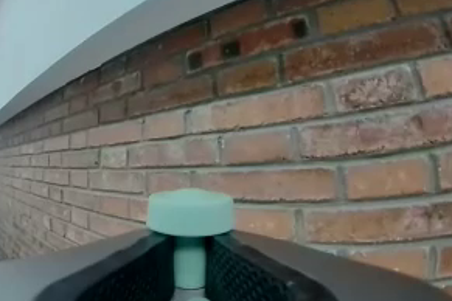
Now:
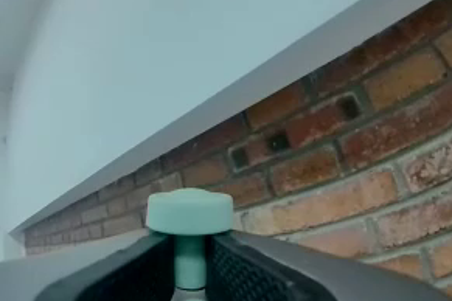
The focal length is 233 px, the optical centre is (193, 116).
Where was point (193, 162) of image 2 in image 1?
[154, 62]
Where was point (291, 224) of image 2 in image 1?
[225, 123]
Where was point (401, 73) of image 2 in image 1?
[353, 8]
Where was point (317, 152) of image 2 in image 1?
[262, 62]
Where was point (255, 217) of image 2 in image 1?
[196, 115]
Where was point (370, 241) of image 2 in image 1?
[291, 148]
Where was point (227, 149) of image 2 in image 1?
[186, 52]
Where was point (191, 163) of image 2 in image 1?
[153, 63]
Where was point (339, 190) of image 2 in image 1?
[273, 97]
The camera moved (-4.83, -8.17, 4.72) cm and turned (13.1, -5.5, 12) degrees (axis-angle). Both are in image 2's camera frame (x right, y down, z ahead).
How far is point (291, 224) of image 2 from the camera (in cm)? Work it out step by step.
In image 1: (225, 123)
Lens distortion: too large to triangulate
Depth by eye ≈ 32.5 cm
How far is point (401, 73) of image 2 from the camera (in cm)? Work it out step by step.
In image 1: (353, 8)
Lens distortion: too large to triangulate
Depth by eye ≈ 24.9 cm
